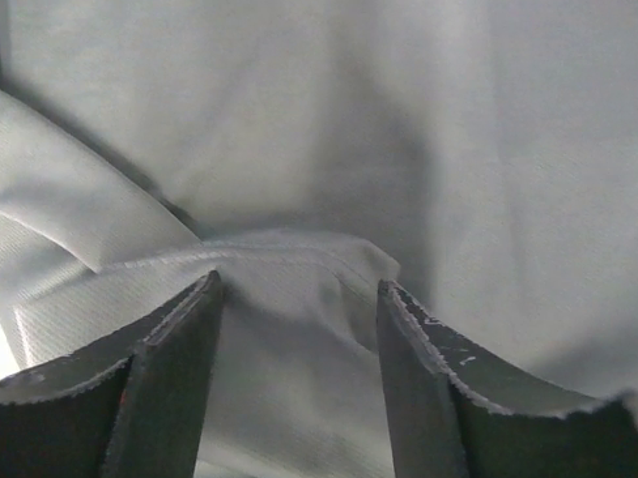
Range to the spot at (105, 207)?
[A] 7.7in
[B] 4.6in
A
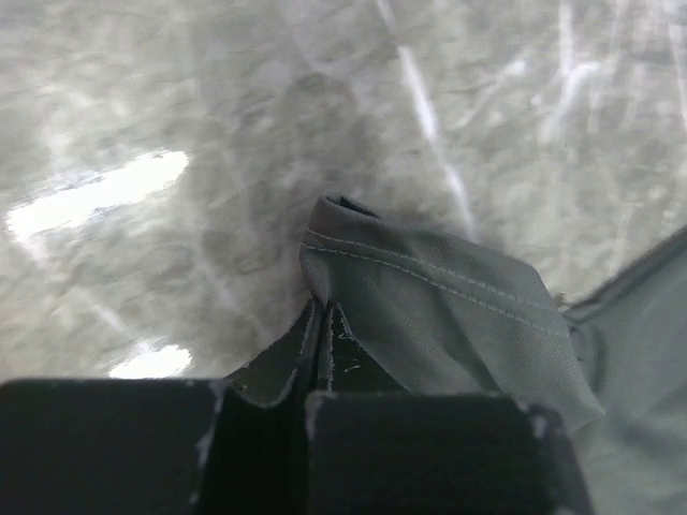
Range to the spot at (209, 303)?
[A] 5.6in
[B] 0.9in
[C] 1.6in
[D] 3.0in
A
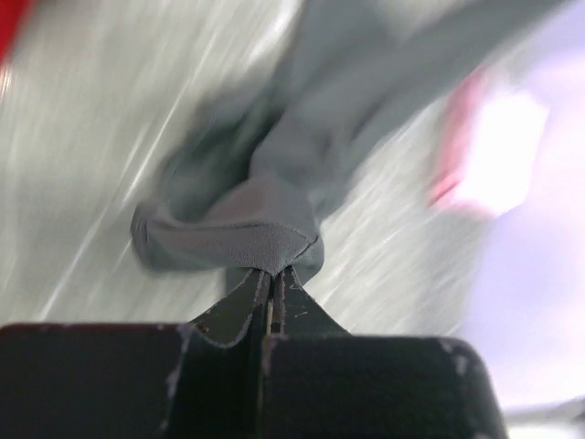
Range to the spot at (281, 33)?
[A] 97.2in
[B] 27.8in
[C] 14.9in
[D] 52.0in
C
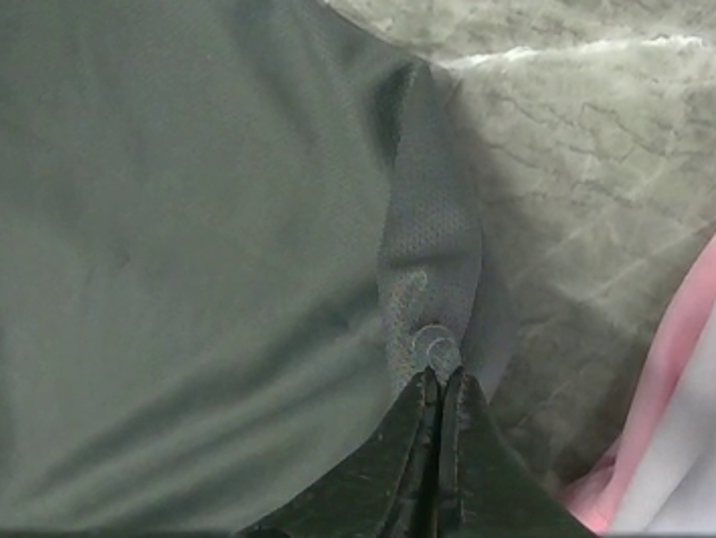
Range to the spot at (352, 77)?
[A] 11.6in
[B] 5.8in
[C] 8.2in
C
